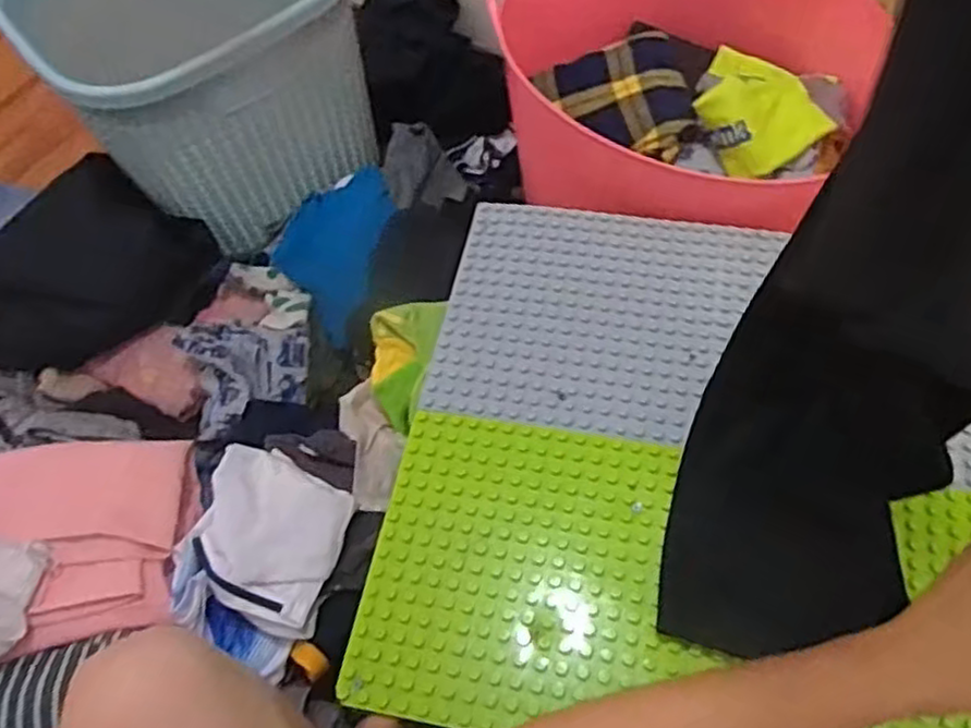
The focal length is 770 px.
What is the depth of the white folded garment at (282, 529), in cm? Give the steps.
Opposite edges: (288, 457), (233, 609)
Real size ≈ 17.4 cm
Size in the image = √((288 − 233)² + (609 − 457)²) = 162 px
Distance from the camera = focal length × real size ÷ size in the image = 770 × 17.4 ÷ 162 = 82.7 cm
